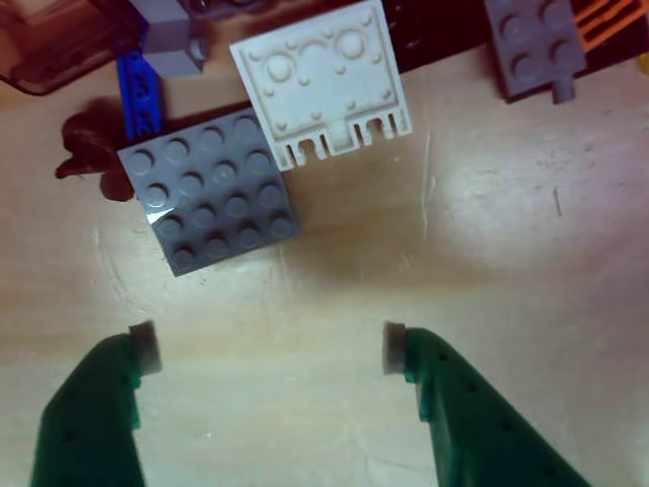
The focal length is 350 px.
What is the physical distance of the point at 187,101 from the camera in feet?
0.408

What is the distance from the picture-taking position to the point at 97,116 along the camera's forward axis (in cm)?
12.6

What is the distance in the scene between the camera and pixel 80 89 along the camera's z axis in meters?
0.125

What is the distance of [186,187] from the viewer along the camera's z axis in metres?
0.123

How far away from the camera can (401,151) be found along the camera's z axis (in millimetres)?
129
